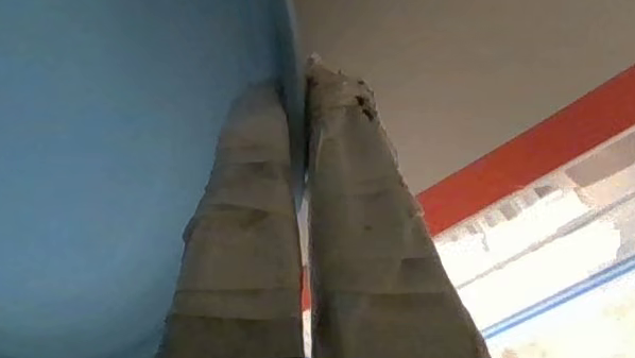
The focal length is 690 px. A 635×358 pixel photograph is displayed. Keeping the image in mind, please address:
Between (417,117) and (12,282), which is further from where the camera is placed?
(12,282)

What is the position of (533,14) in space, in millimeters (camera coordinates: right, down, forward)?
(39, -30, 127)

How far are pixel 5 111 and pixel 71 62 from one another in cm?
2.5

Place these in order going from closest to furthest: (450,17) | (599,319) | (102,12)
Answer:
(450,17), (102,12), (599,319)

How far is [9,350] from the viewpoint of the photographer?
175 millimetres

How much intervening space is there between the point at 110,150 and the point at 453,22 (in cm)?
8.7

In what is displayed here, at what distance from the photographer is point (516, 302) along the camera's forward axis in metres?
0.34

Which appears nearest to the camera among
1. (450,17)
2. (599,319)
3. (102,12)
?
(450,17)

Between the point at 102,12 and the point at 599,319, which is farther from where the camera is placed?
the point at 599,319

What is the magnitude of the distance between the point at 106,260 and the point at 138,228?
0.043 ft

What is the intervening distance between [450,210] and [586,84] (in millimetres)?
36

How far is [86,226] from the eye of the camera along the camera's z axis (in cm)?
17.1

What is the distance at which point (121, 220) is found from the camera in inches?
6.64

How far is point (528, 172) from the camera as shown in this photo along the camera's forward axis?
0.14 m

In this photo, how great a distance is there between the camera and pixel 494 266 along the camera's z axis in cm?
34.1

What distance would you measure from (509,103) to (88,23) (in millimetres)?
97

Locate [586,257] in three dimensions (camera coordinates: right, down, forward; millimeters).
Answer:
(119, 35, 323)

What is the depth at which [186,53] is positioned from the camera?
151 millimetres

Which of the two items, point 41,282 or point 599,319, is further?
point 599,319

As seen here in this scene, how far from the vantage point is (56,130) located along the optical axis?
168mm

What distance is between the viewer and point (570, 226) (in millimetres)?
324

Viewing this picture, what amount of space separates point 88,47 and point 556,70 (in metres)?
0.10

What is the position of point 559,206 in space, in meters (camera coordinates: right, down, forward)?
(0.109, 0.012, 0.326)
